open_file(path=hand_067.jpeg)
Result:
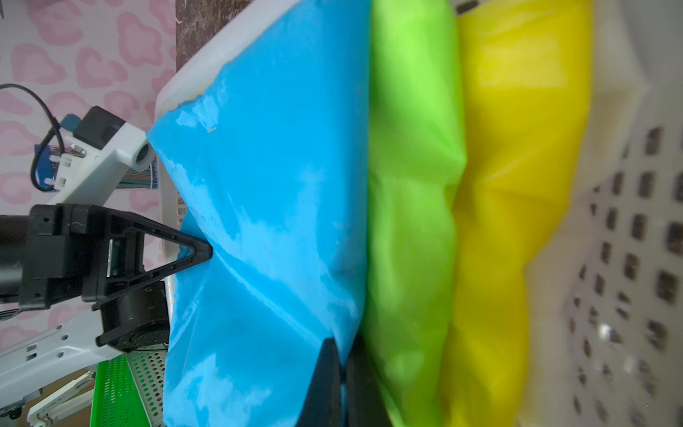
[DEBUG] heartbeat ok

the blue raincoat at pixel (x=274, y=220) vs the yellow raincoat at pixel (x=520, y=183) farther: the blue raincoat
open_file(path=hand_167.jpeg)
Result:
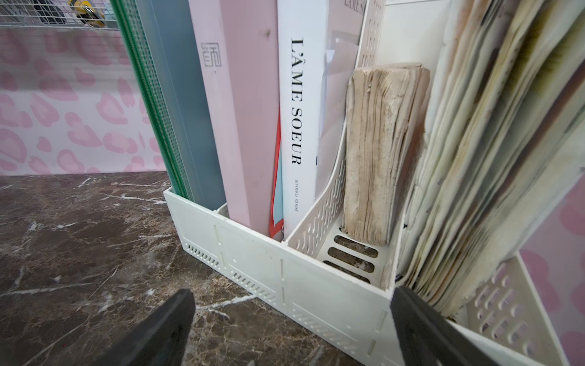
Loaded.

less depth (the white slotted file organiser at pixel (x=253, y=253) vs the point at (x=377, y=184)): the white slotted file organiser at pixel (x=253, y=253)
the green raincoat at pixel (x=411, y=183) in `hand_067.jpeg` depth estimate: 7 centimeters
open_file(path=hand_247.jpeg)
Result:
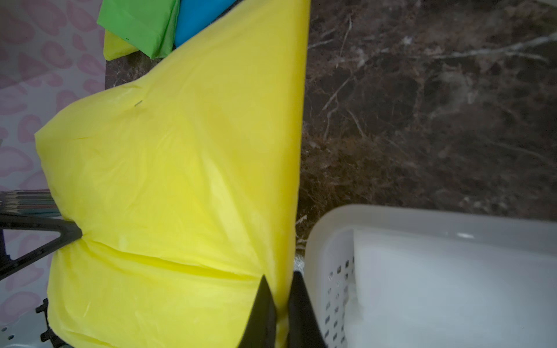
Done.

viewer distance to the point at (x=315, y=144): 25 centimeters
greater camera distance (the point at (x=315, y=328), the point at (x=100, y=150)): the point at (x=100, y=150)
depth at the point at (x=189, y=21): 34 centimeters
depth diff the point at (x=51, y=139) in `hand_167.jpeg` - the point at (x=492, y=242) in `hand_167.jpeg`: 31 centimeters
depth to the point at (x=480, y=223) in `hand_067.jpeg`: 8 centimeters
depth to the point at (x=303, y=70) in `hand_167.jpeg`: 17 centimeters
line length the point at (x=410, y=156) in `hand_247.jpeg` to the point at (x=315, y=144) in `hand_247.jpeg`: 10 centimeters
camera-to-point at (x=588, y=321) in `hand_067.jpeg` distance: 8 centimeters
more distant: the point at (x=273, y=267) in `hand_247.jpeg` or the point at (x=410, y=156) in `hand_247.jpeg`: the point at (x=410, y=156) in `hand_247.jpeg`
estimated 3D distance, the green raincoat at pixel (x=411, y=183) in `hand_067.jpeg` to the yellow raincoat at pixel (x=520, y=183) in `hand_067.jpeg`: 3 centimeters
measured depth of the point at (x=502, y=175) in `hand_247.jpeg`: 16 centimeters
